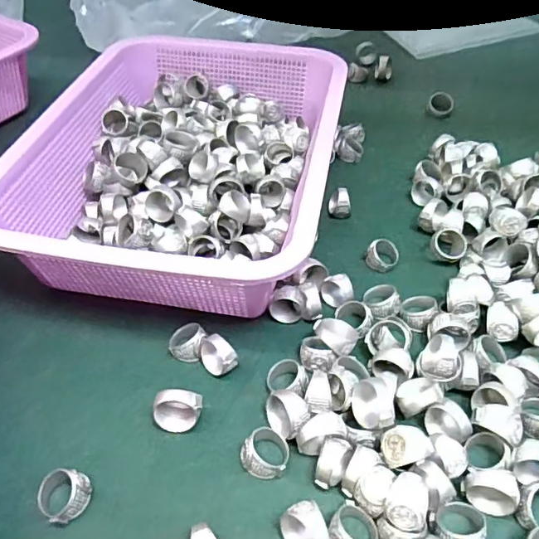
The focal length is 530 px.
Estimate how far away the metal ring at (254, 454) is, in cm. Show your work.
Endpoints: (264, 426), (264, 479)
Real size ≈ 3.0 cm
Size in the image = 479 - 426 = 53 px
Depth = focal length * real size / size in the image = 530 * 3.0 / 53 = 30.0 cm
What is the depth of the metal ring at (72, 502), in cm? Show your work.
Endpoints: (62, 468), (62, 525)
Real size ≈ 3.0 cm
Size in the image = 525 - 468 = 57 px
Depth = focal length * real size / size in the image = 530 * 3.0 / 57 = 27.9 cm
